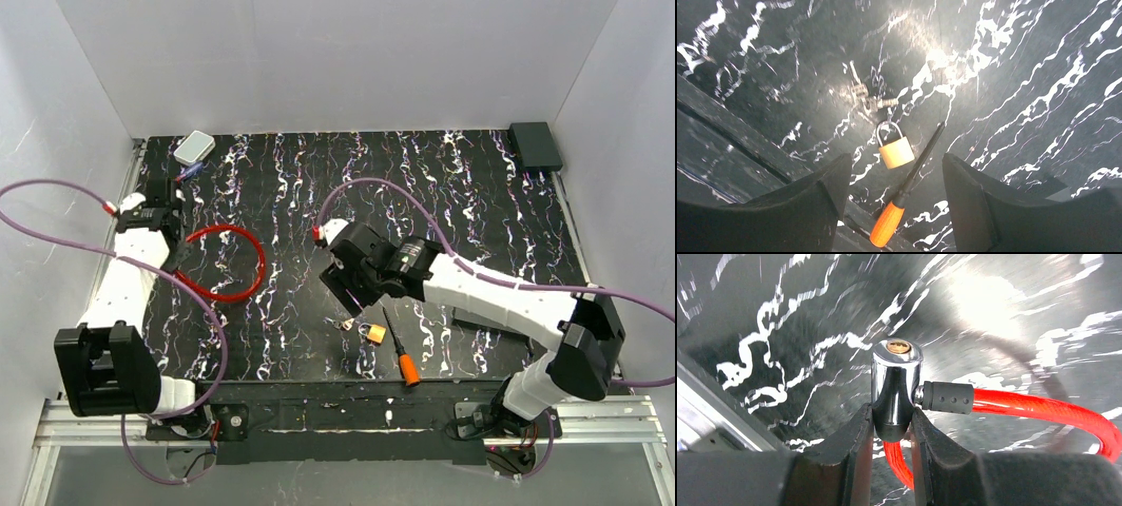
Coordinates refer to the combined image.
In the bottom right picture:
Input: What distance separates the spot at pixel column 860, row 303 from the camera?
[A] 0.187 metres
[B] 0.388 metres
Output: A
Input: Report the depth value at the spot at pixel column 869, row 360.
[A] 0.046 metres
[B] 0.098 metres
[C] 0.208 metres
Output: C
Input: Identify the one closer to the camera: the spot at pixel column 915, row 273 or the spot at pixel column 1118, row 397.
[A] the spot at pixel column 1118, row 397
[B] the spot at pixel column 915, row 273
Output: B
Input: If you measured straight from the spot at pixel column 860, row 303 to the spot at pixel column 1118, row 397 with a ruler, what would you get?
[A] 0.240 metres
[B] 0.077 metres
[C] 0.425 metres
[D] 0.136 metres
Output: A
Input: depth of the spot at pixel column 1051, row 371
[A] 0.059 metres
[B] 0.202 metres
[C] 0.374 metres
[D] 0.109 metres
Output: B
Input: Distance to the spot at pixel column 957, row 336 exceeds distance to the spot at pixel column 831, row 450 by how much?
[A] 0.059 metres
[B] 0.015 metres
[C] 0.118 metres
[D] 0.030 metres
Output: C
